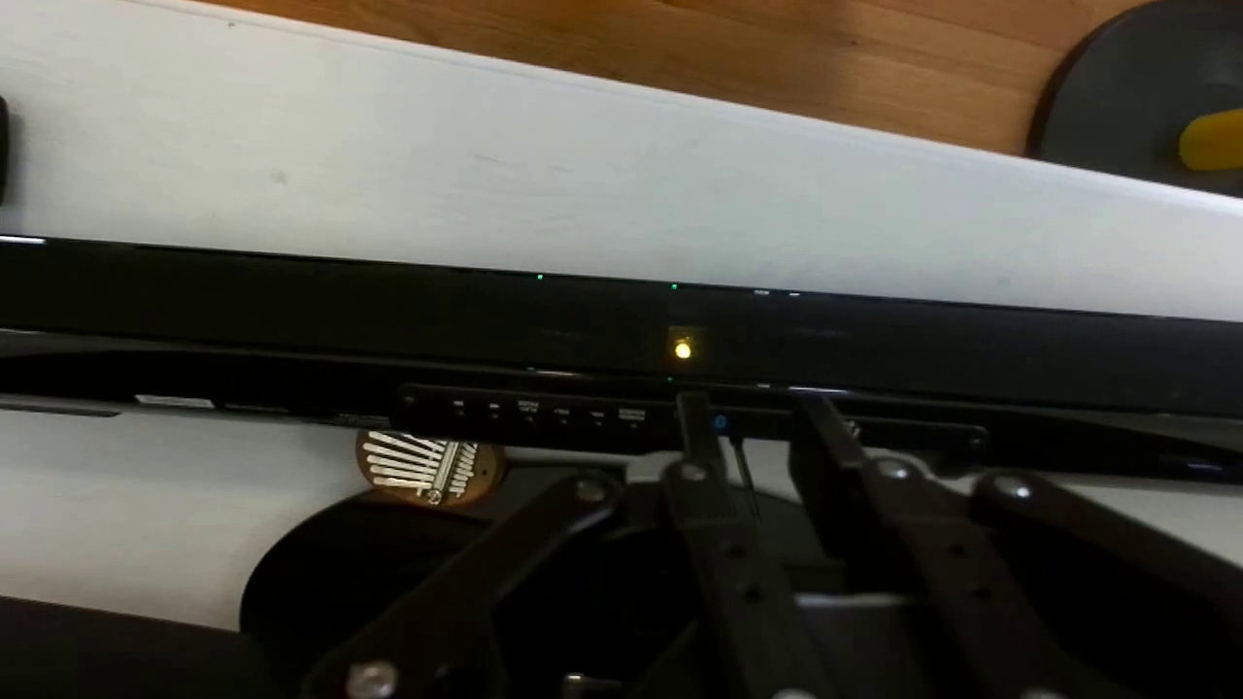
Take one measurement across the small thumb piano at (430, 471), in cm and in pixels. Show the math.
True size: about 6.8 cm
Edge pixels: (356, 461), (499, 481)
Size in pixels = sqrt((499 - 356)^2 + (481 - 461)^2) = 144 px
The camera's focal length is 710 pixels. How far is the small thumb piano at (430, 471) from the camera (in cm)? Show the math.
Distance = focal length * true size / size in pixels = 710 * 6.8 / 144 = 33.5 cm
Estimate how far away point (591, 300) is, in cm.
29.0
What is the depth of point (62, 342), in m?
0.275
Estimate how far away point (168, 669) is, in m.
0.313
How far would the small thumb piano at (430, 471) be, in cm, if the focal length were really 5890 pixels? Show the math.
Distance = focal length * true size / size in pixels = 5890 * 6.8 / 144 = 278.1 cm
